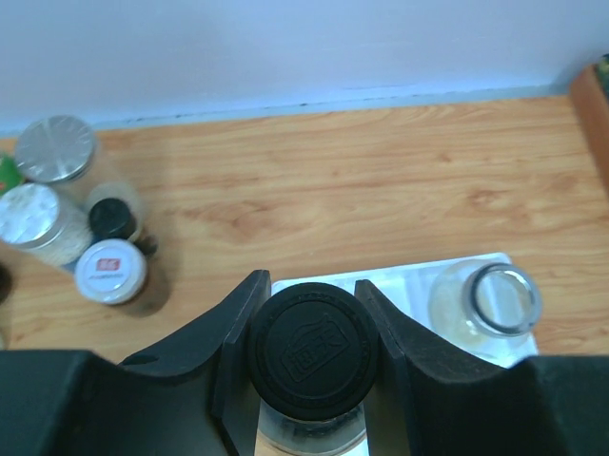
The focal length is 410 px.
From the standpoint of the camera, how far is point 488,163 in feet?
1.785

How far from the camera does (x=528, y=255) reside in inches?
19.57

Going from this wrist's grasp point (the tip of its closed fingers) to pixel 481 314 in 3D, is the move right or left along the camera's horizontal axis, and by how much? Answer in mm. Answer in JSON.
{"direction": "right", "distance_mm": 155}

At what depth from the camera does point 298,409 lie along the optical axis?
0.295 ft

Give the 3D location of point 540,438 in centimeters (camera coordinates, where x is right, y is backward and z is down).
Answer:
(1.9, -3.2, 1.7)

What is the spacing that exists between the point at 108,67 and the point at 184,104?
0.340 feet

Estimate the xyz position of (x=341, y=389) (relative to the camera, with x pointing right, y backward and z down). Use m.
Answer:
(0.008, -0.091, 0.036)

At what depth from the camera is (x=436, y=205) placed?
0.520 meters

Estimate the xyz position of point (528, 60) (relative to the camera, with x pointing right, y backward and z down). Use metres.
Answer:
(0.306, -0.552, -0.230)

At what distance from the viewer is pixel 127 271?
15.22 inches

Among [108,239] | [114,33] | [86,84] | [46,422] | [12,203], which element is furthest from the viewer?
[86,84]

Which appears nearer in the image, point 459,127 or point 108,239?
point 108,239

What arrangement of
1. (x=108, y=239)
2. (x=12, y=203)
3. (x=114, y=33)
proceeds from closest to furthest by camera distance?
(x=12, y=203) → (x=108, y=239) → (x=114, y=33)

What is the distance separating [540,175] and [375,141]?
0.225 meters

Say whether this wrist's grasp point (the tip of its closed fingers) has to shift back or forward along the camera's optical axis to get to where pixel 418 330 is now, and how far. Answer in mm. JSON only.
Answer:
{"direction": "back", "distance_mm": 57}

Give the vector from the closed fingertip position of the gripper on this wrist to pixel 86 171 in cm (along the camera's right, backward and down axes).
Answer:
(-19.9, -22.3, -7.1)

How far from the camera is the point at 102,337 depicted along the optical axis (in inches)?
17.98

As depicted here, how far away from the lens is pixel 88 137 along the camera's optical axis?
0.372 meters

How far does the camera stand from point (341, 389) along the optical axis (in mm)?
91

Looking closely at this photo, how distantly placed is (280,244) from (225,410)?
42.5 centimetres

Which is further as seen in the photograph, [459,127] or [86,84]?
[459,127]

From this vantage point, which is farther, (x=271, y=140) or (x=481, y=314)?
(x=271, y=140)

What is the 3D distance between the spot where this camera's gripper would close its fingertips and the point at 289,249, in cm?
34.9

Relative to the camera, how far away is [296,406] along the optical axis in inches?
3.55

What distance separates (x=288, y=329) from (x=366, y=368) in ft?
0.065

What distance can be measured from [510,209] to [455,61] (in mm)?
209

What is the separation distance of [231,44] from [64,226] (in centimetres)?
27.1
